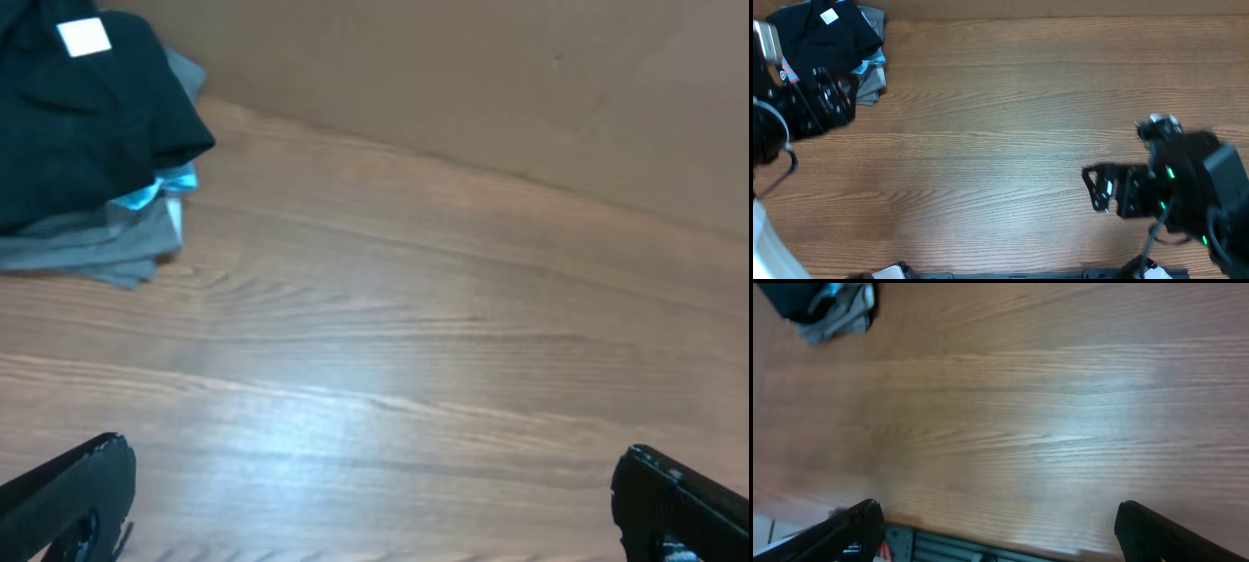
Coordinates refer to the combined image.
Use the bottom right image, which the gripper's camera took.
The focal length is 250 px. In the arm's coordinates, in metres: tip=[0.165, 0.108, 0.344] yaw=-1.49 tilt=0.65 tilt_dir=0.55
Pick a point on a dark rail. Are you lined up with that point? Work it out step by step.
Dark rail: pixel (962, 546)
Where the gripper would land if lowered vertically: (1067, 470)
Gap right in the picture ~ -0.190 m
Gap up in the picture ~ -0.142 m
Picture right, in the arm's axes = (cos(yaw), sin(yaw)) = (cos(-1.49), sin(-1.49)) = (0.081, -0.997)
Picture up, in the arm's axes = (-sin(yaw), cos(yaw)) = (0.997, 0.081)
Move = gap right * picture right + gap up * picture up = -0.190 * (0.081, -0.997) + (-0.142) * (0.997, 0.081) = (-0.157, 0.178) m
New position = tip + move = (0.165, 0.108) + (-0.157, 0.178) = (0.008, 0.286) m
Length of the move = sqrt((-0.157)**2 + 0.178**2) = 0.237 m
Lined up (within 0.02 m)? 0.237 >= 0.02, so no
